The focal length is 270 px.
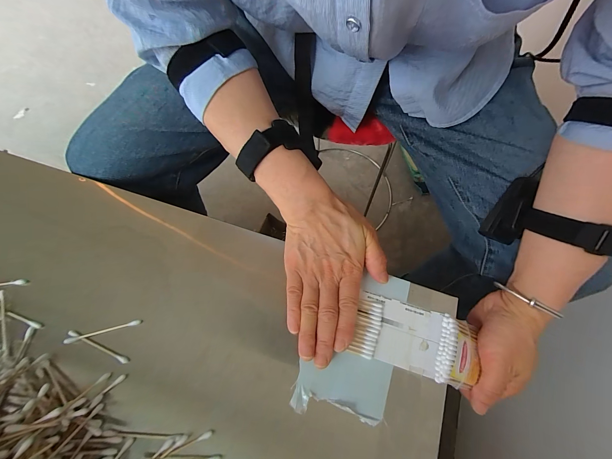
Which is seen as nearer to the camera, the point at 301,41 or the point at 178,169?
the point at 301,41

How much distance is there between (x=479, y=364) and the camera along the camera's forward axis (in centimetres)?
27.1

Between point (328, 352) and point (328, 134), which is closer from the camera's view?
point (328, 352)

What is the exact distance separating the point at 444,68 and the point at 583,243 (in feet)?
0.731

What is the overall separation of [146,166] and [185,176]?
0.061 meters

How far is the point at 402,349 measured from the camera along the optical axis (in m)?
0.273

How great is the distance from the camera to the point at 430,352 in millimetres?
270

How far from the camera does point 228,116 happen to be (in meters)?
0.265

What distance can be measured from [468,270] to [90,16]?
1.911m

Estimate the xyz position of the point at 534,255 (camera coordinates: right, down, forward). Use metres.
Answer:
(0.224, 0.025, 0.267)

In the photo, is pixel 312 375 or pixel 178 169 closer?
pixel 312 375

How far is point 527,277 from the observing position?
267 mm

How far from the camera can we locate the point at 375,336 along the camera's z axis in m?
0.275

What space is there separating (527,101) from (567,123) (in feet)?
0.369

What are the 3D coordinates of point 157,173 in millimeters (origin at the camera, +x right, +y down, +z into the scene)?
(-219, -83, 400)

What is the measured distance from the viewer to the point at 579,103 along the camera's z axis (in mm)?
250

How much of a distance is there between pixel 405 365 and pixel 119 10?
1.368 ft

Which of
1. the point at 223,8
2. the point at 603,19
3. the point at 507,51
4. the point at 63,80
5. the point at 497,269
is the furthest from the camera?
the point at 63,80

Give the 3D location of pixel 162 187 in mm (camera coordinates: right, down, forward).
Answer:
(-215, -63, 408)

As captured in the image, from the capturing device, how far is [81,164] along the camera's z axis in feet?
1.173

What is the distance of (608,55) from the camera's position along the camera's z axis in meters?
0.203

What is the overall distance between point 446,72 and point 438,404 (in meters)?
0.348

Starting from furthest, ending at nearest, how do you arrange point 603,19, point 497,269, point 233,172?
1. point 233,172
2. point 497,269
3. point 603,19
